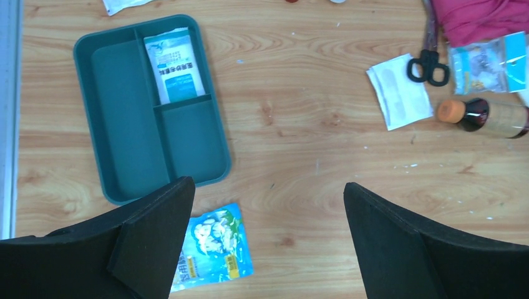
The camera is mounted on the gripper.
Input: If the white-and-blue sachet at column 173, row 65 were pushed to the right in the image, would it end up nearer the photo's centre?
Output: yes
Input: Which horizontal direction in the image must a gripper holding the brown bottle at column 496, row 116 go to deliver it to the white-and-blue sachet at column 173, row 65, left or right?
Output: left
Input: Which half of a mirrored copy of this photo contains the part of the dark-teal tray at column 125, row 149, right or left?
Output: right
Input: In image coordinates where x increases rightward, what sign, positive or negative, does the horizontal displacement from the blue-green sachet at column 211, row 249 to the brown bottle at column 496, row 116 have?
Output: positive
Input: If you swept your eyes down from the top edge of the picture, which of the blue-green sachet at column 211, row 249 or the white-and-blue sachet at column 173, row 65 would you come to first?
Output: the white-and-blue sachet
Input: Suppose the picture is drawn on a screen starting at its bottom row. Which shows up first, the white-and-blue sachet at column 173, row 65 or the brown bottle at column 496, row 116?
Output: the brown bottle
